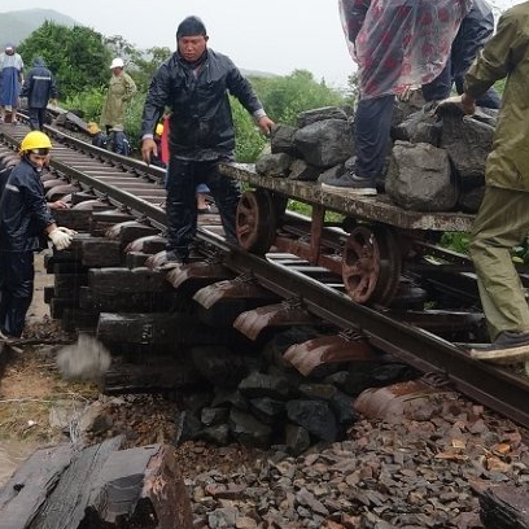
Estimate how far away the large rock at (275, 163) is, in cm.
497.3
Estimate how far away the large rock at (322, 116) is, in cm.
505.3
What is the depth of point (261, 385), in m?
4.715
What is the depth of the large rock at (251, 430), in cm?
472.3
